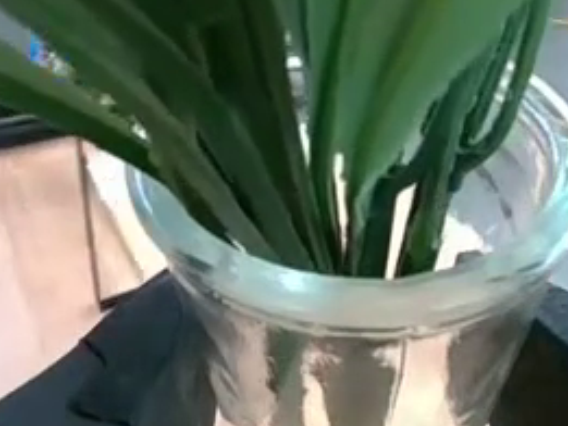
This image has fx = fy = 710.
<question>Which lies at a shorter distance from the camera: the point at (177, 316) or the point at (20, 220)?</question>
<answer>The point at (177, 316).</answer>
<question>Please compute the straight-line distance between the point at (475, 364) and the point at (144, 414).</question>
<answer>Approximately 3.5 cm.</answer>
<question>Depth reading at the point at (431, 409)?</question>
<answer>Approximately 7.8 cm.</answer>
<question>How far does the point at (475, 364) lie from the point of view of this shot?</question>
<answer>Approximately 7.6 cm.</answer>
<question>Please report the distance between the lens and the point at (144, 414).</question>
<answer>Approximately 6.4 cm.</answer>
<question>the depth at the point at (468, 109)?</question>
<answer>Approximately 7.4 cm.</answer>
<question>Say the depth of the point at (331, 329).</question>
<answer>Approximately 6.5 cm.</answer>
